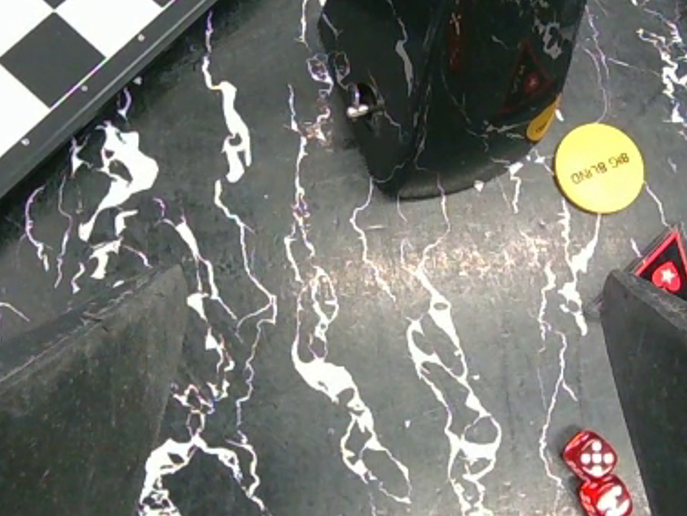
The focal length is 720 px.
The surface at (676, 361) vs the surface at (392, 371): is the first one nearer the camera?
yes

How much distance lies between the surface at (392, 371) and the surface at (378, 174), point to point (millimeters)?
95 mm

Tell me how far it is between the surface at (374, 279) and the surface at (511, 443). Use millimeters.
101 mm

The surface at (378, 174) is less than 680 mm from camera, true?
yes

What is the depth value of the surface at (511, 443) (millimeters)?
339 mm

How far is it from the surface at (434, 476) over to the surface at (676, 361) (millimeters)?
229 mm

